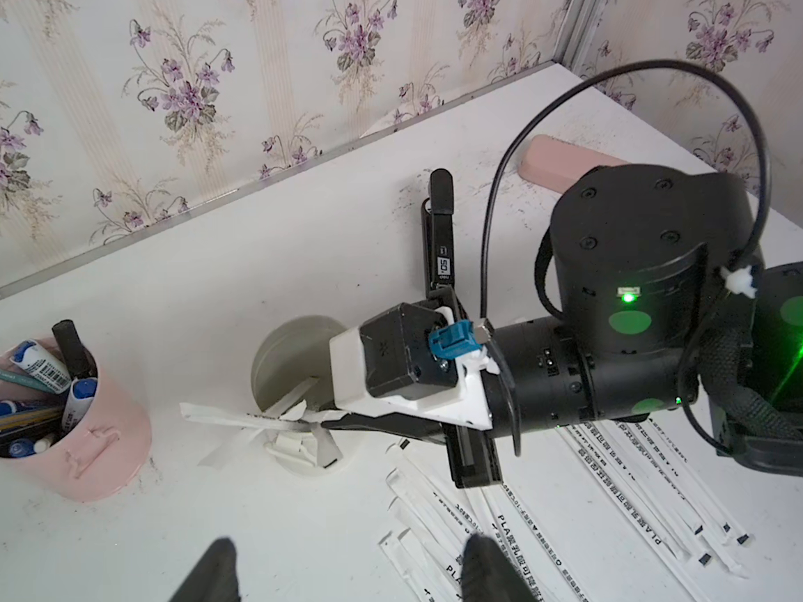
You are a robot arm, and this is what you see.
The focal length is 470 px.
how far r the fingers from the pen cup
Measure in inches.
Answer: 13.7
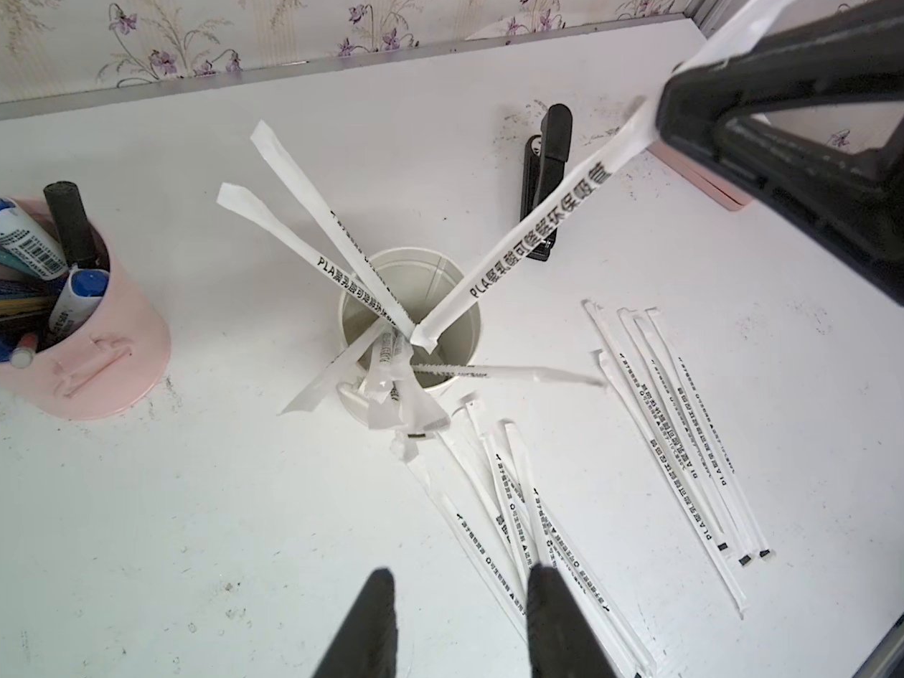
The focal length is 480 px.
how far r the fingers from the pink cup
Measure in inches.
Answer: 11.4
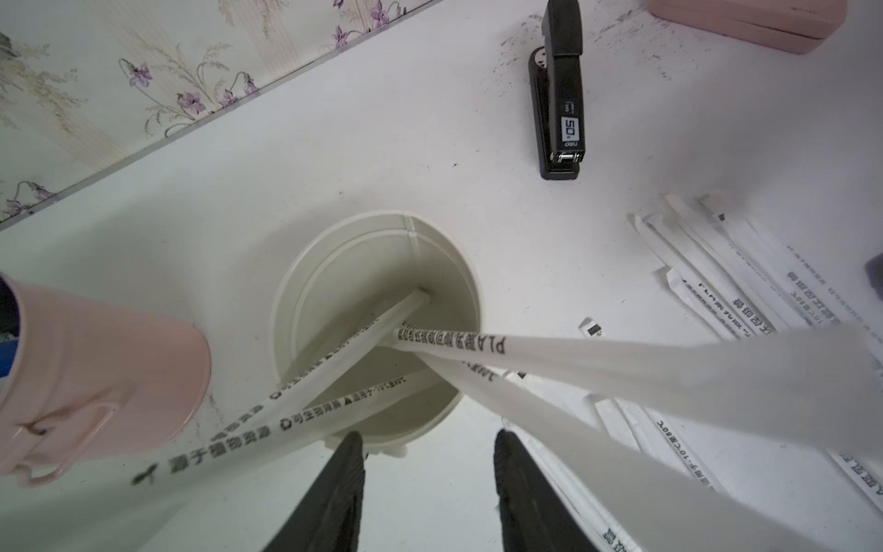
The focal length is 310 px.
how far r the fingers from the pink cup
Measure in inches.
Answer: 7.6
